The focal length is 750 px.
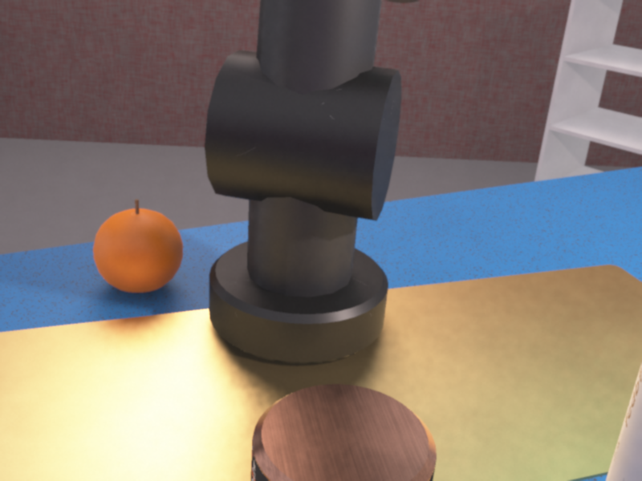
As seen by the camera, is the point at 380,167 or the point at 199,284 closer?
the point at 380,167

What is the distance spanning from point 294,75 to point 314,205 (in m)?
0.074

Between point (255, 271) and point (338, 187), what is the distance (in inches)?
3.48

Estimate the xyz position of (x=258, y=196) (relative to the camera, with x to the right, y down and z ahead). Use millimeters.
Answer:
(-36, -26, 438)

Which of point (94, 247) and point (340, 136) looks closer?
point (340, 136)

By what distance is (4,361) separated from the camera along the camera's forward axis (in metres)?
0.435

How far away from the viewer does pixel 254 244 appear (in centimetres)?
45.9

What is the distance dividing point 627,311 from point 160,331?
1.081ft

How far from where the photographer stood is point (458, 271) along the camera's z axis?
583 mm

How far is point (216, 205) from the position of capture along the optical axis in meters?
2.471

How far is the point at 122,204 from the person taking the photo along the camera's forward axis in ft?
7.974

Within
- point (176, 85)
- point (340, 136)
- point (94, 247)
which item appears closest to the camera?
point (340, 136)

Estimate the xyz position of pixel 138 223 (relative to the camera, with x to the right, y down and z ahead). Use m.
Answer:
(-0.121, -0.011, 0.496)

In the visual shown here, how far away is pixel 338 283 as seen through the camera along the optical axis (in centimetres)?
46.5

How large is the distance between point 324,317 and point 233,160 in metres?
0.105

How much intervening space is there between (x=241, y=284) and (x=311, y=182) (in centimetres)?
9.0

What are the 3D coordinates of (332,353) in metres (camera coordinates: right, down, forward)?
(0.007, 0.068, 0.451)

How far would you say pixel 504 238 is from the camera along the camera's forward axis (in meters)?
0.645

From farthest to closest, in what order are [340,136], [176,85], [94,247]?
[176,85] > [94,247] > [340,136]

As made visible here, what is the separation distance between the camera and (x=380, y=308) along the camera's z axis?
46.9 centimetres

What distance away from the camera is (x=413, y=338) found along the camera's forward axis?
0.488 metres

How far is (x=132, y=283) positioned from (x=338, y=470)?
22.9 centimetres
